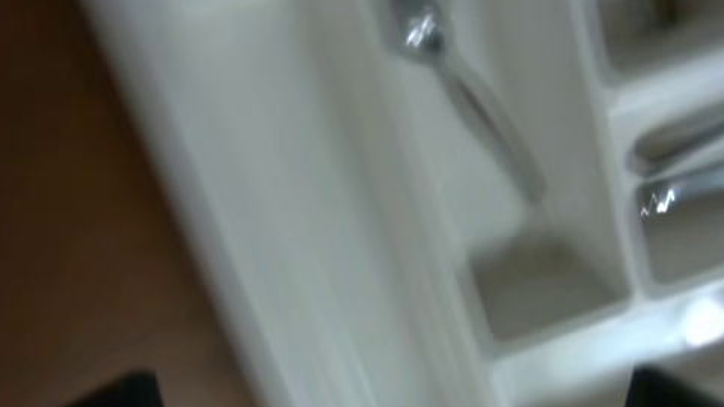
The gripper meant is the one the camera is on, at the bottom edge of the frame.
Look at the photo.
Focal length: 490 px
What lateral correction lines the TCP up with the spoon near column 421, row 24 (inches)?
0.4 in to the right

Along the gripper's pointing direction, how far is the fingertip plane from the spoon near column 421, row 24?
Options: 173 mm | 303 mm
173 mm

